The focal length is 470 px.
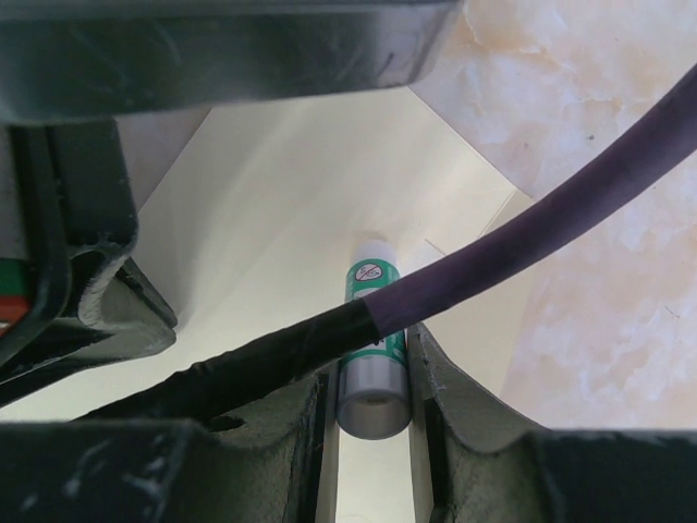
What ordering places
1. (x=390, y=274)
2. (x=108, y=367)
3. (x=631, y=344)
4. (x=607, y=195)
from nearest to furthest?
(x=607, y=195)
(x=390, y=274)
(x=108, y=367)
(x=631, y=344)

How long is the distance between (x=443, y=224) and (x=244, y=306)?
0.08m

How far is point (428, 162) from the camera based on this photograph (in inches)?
7.12

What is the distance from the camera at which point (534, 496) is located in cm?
3.0

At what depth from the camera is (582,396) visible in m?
0.23

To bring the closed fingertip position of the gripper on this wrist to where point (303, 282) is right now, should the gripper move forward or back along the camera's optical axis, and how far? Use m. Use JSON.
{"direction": "forward", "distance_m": 0.035}

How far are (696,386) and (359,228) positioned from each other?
21.2 centimetres

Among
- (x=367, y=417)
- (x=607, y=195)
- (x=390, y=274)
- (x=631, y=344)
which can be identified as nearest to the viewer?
(x=607, y=195)

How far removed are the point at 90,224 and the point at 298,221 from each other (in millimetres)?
115

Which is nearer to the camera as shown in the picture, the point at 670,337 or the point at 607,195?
the point at 607,195

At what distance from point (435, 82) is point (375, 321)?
0.12m

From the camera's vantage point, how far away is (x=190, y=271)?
0.17 m

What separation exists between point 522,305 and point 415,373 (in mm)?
125

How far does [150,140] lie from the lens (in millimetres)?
161

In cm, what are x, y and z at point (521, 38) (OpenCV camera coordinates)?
(6.6, -8.5, 17.5)

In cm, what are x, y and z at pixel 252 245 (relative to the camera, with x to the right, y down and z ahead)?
(-3.5, -0.6, 17.7)

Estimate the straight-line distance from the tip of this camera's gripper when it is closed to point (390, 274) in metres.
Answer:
0.02

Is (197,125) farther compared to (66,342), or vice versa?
(197,125)

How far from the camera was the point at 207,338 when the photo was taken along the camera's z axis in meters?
0.18

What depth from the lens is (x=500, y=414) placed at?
0.07 metres

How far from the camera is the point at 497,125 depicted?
18.2 centimetres

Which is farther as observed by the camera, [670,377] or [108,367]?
[670,377]

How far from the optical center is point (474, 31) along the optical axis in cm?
17.1

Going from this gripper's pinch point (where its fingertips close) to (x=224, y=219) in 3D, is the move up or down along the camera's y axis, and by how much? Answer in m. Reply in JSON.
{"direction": "up", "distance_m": 0.036}

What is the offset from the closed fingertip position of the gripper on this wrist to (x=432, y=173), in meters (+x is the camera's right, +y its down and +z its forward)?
(0.024, -0.056, 0.034)

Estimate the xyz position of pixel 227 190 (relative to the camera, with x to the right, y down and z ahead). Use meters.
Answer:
(-0.042, -0.025, 0.170)

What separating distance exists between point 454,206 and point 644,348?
133mm
